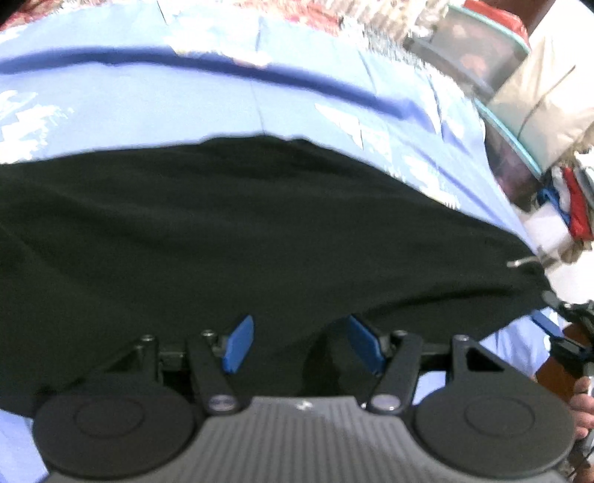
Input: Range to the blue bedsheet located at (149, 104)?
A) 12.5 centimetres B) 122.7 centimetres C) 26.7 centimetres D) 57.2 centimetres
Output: C)
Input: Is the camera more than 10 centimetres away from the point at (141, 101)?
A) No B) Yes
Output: B)
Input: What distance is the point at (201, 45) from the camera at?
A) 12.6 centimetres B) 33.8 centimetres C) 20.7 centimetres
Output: B)
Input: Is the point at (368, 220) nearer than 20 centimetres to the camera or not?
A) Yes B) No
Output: B)
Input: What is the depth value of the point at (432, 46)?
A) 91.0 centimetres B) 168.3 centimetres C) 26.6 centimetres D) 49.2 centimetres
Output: A)
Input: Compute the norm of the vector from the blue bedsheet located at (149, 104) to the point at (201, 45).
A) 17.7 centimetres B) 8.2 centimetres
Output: A)
